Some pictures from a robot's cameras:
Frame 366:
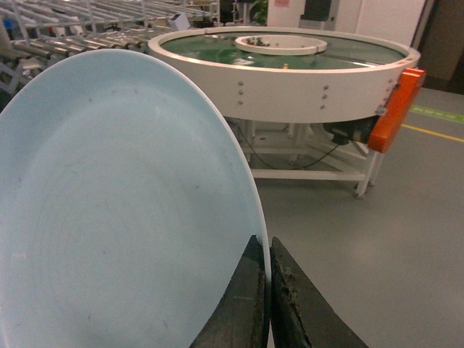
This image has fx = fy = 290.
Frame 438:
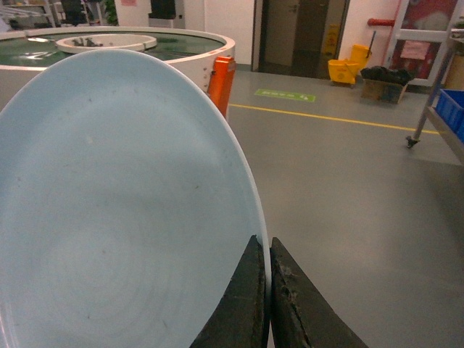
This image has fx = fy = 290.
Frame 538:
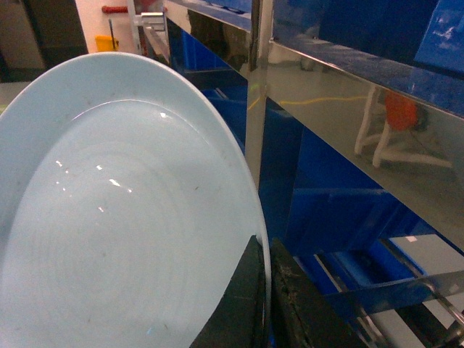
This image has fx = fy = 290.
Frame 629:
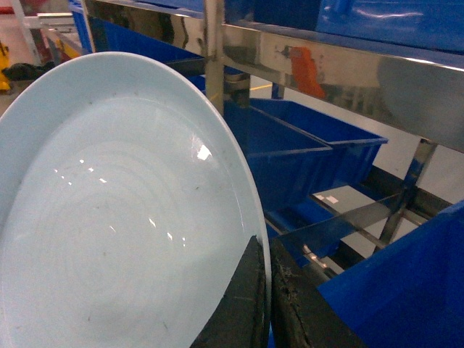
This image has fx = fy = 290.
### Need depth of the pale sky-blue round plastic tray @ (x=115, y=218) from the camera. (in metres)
approximately 0.134 m

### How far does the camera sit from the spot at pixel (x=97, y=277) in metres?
approximately 0.133 m

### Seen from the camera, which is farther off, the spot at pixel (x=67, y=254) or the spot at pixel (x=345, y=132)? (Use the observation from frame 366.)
the spot at pixel (x=345, y=132)

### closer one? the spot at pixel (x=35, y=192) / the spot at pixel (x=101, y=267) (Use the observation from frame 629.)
the spot at pixel (x=101, y=267)

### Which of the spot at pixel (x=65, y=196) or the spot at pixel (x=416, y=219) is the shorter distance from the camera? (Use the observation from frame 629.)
the spot at pixel (x=65, y=196)

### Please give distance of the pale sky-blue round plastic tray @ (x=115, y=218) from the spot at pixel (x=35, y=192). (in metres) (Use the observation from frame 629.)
approximately 0.057 m

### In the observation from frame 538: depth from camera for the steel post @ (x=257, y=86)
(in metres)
approximately 0.237 m

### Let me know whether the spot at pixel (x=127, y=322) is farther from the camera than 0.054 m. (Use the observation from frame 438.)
yes

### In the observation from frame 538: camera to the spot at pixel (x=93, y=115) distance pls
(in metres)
approximately 0.144 m

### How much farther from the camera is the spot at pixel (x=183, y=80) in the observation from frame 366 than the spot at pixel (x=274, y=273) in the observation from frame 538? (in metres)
0.032 m

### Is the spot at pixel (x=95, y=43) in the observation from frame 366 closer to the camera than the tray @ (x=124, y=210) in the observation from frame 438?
no

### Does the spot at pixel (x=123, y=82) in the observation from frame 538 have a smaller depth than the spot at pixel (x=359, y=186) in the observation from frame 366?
yes

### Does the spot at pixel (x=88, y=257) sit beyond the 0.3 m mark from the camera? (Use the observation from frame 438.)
no

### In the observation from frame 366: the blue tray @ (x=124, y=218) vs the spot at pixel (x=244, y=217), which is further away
the blue tray @ (x=124, y=218)

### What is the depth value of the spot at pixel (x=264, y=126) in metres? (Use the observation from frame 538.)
approximately 0.241 m

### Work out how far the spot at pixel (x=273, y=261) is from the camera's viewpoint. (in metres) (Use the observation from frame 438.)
approximately 0.084 m

